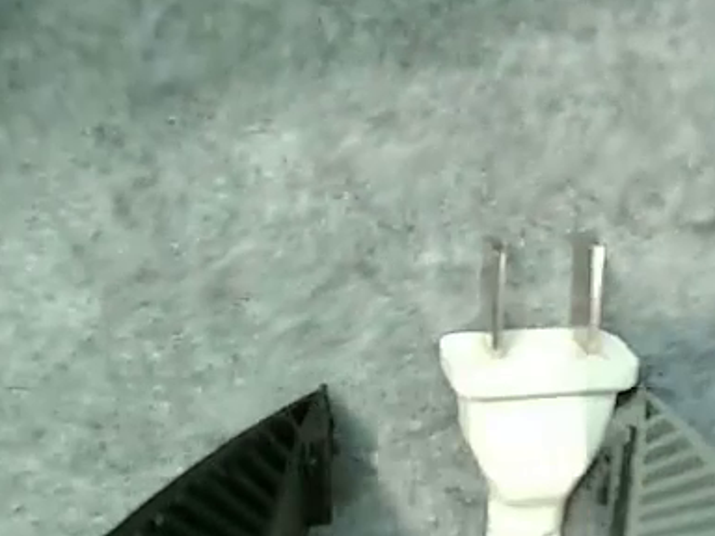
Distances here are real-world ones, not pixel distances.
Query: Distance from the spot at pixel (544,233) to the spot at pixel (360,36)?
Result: approximately 36 millimetres
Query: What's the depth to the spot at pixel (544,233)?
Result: approximately 115 millimetres
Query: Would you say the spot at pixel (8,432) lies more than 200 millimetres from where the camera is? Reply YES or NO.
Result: NO
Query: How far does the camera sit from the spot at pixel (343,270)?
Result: approximately 117 millimetres
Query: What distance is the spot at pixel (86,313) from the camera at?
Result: approximately 119 millimetres
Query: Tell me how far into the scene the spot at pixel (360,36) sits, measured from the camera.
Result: approximately 112 millimetres
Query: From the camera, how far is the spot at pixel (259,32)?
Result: approximately 112 millimetres
